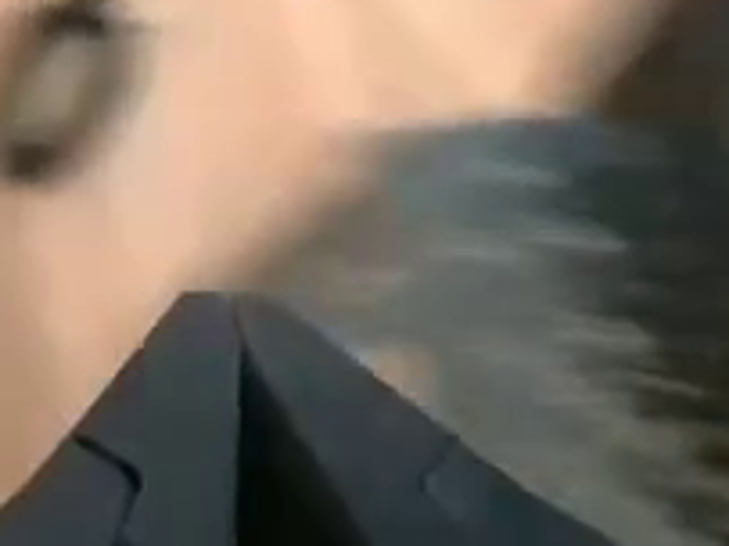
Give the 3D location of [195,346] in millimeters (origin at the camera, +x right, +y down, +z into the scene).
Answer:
(-14, 6, 93)

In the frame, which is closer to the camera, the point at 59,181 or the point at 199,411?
the point at 199,411

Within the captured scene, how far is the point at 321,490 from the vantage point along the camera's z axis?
74mm

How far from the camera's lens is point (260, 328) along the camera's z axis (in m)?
0.10

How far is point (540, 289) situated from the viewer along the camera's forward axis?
13.86 inches

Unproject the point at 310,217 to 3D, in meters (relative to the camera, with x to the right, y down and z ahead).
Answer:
(-0.016, -0.016, 0.330)

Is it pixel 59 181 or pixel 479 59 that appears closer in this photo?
pixel 59 181

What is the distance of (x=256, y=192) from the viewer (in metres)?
0.33

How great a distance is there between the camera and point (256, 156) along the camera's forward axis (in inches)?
12.96

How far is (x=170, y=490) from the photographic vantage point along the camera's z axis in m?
0.07

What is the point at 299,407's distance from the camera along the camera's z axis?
0.08 metres

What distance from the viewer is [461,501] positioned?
7.1cm

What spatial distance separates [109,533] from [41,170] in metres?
0.25

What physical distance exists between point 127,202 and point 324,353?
22.4 centimetres

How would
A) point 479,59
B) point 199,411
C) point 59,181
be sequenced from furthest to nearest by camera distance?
point 479,59
point 59,181
point 199,411

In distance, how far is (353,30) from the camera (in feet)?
1.17

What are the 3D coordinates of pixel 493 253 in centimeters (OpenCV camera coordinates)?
(3.6, -0.6, 35.0)

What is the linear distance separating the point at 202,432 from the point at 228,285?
23.9 centimetres

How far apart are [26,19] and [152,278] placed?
8.1 centimetres

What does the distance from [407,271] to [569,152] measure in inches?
2.75

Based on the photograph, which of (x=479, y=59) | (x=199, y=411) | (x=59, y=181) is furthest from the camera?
(x=479, y=59)
